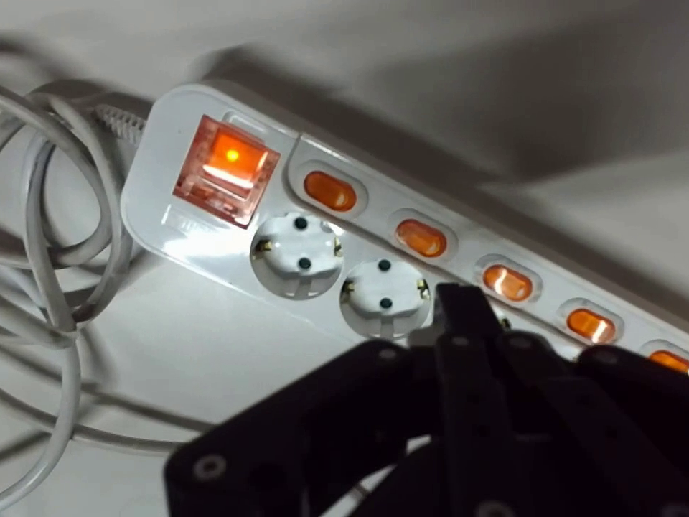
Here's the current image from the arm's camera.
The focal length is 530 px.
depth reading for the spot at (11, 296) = 28 centimeters
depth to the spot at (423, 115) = 23 centimeters
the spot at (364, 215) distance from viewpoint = 22 centimeters
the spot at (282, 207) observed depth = 22 centimeters
